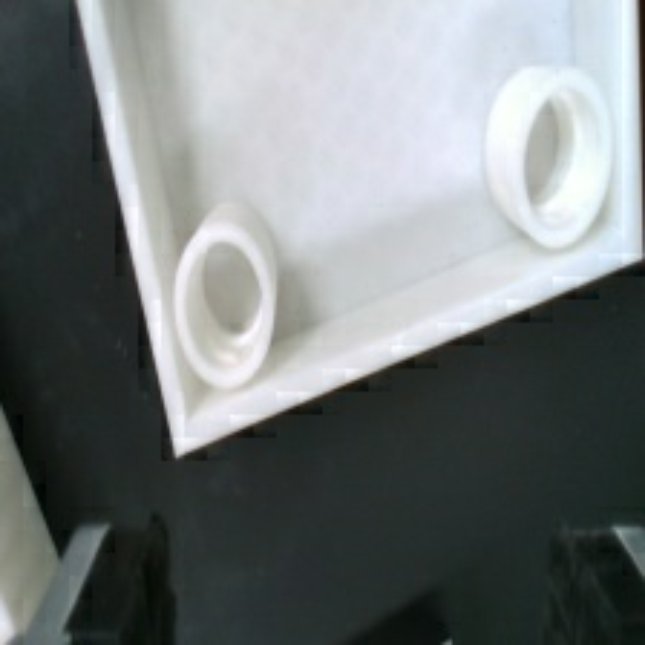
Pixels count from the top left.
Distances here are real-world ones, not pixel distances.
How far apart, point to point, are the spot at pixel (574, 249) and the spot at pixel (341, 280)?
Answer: 81 millimeters
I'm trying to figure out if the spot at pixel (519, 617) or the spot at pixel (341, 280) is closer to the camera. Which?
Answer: the spot at pixel (341, 280)
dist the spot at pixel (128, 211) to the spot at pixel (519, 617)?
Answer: 193 millimeters
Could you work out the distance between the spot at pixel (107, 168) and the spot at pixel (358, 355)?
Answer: 101 millimeters
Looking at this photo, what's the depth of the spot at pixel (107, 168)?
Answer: 170 millimeters
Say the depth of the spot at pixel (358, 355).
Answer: 154 millimeters
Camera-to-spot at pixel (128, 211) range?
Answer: 143 millimeters
